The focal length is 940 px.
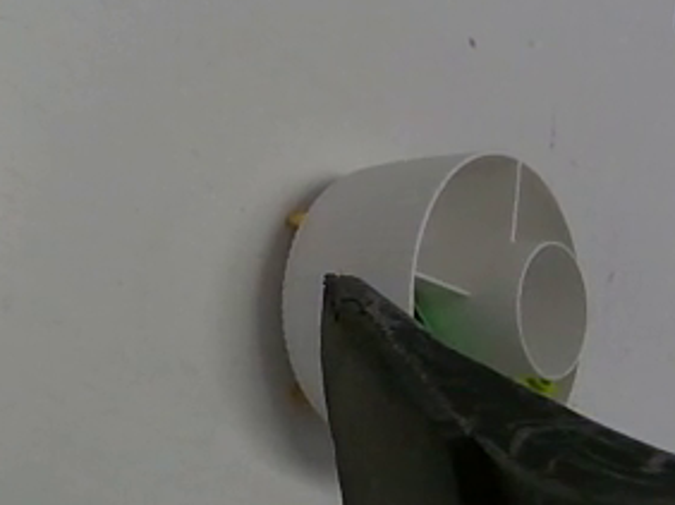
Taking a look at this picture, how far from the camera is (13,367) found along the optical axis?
36.7cm

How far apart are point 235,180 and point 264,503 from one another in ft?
0.526

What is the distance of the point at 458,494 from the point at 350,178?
40.2 centimetres

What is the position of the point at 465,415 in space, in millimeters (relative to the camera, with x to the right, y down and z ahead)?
(12, 15, 93)

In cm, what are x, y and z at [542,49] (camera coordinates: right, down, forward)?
(14.2, -14.5, 69.5)

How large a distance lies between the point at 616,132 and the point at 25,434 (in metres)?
0.557

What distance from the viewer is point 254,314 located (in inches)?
18.57

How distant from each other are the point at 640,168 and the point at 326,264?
0.446 m

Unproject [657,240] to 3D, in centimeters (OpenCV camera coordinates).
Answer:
(25.5, -1.2, 82.7)

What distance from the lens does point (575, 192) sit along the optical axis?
72.4 cm

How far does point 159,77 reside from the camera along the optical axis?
0.427 m

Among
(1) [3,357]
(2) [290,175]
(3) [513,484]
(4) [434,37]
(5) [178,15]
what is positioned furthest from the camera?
(4) [434,37]

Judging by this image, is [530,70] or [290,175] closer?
[290,175]

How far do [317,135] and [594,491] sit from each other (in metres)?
0.449

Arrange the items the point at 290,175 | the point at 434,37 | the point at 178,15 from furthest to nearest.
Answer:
the point at 434,37 → the point at 290,175 → the point at 178,15

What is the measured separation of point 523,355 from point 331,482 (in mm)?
138

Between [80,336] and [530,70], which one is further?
[530,70]

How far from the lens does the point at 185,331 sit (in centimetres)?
43.7

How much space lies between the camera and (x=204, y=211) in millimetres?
447

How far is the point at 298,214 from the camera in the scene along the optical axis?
49.2cm

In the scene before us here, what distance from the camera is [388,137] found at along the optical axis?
0.559 metres

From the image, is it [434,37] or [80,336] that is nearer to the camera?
[80,336]

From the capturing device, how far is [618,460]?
0.269ft
